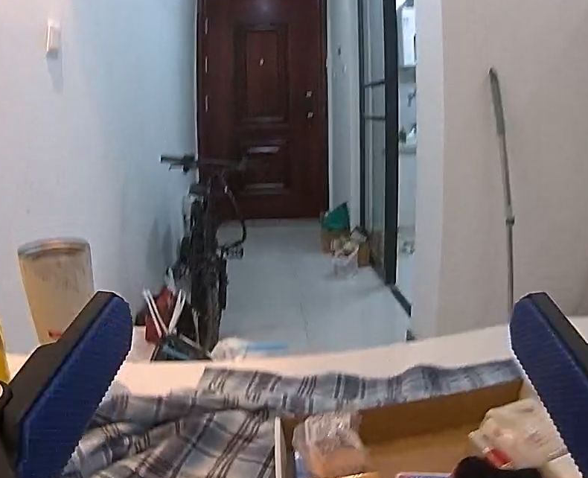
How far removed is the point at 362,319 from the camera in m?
2.356

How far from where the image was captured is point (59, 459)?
7.7 cm

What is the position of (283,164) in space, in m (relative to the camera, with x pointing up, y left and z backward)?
(0.693, 0.095, -4.226)

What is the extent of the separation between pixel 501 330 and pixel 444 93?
43.76 inches

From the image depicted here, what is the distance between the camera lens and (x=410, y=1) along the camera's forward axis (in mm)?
2303

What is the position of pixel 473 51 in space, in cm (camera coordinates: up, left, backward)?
(65.7, -64.4, -144.5)

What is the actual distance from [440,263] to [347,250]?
4.736 ft

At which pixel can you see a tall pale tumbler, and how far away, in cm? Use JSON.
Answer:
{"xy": [56, 286], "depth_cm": 42.1}

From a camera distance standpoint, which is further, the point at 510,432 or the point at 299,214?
the point at 299,214

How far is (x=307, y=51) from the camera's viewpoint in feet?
13.043

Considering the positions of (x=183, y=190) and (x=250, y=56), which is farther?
(x=250, y=56)

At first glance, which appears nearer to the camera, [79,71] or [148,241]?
[79,71]

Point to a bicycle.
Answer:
(205,241)

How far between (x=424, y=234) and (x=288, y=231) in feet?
7.663

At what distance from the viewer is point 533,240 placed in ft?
5.339

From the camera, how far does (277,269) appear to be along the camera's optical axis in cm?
311.2

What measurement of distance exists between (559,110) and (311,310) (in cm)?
160.1

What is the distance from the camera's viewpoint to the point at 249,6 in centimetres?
382.5

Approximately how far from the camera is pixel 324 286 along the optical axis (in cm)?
283.0
